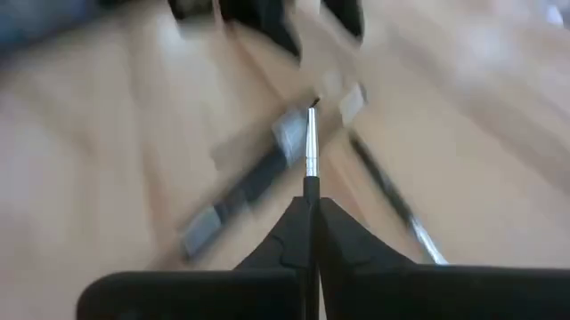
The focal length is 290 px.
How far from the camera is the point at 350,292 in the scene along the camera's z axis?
6.3 centimetres

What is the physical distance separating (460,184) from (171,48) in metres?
0.368

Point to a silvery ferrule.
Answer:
[311, 147]

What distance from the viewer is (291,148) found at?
242 millimetres

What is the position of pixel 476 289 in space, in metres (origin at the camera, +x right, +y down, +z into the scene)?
(0.024, 0.016, 0.035)

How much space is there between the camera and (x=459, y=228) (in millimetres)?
180

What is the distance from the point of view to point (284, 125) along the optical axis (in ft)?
0.849

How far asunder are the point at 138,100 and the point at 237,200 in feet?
0.638

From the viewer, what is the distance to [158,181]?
0.253 meters

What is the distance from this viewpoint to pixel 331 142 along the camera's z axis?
23.9 centimetres

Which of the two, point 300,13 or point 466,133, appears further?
point 300,13

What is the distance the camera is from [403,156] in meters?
0.218

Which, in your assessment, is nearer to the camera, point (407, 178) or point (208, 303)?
point (208, 303)

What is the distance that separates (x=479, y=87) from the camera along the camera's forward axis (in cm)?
24.0

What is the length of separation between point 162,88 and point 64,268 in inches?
8.02

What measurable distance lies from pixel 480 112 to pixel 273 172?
170 mm

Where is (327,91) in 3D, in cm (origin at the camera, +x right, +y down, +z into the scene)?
(4.3, -6.7, 27.5)

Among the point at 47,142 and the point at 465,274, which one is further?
the point at 47,142
